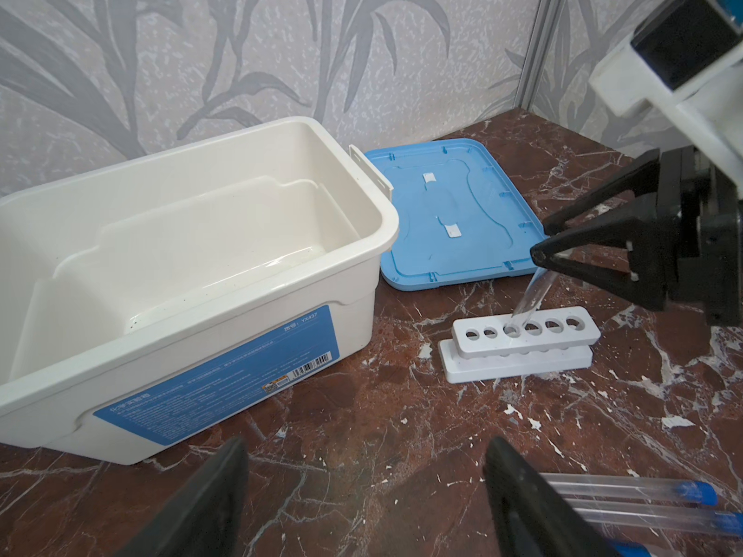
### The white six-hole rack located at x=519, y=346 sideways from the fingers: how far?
Right 153mm.

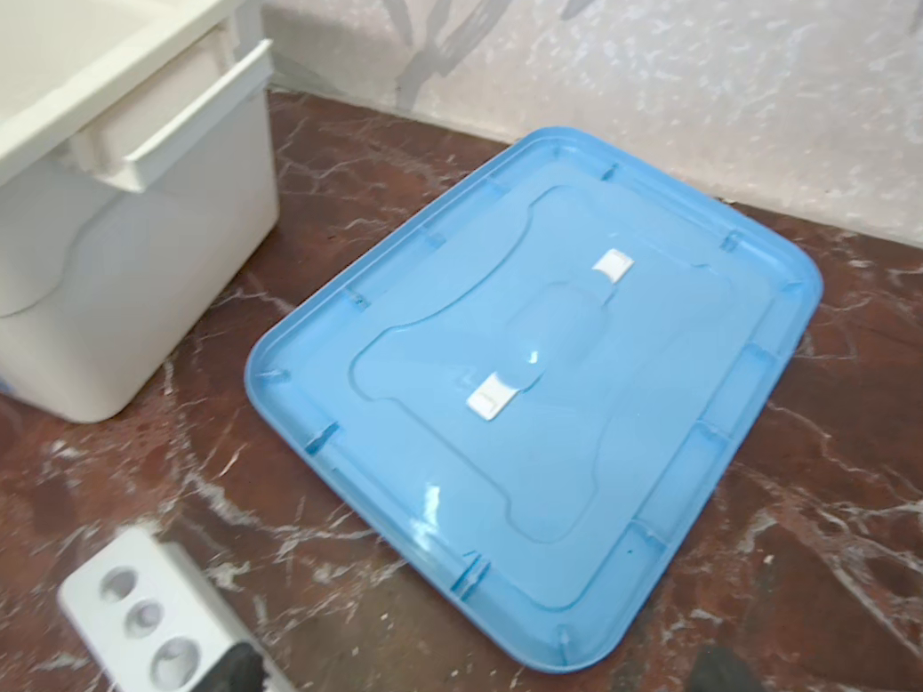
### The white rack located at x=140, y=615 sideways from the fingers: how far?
Left 128mm.

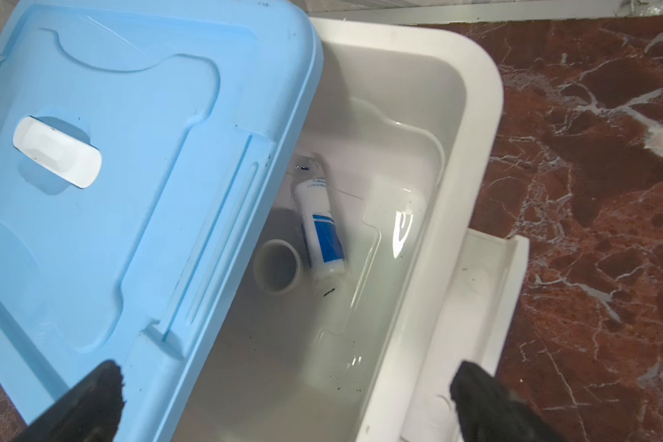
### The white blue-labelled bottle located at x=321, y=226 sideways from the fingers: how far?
Right 37mm.

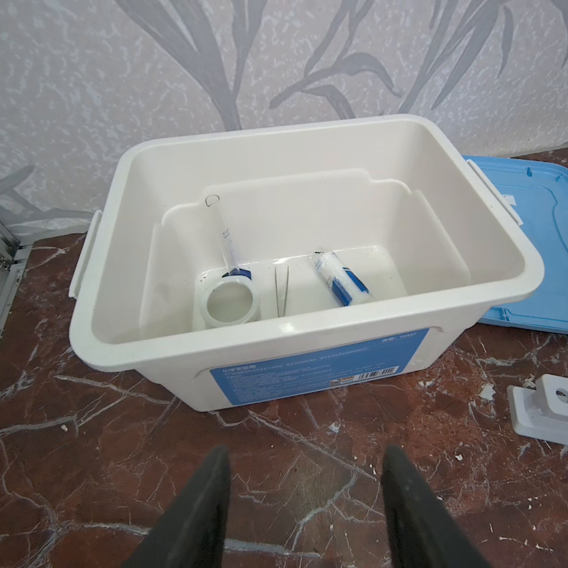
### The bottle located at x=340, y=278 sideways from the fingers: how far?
Right 46mm.

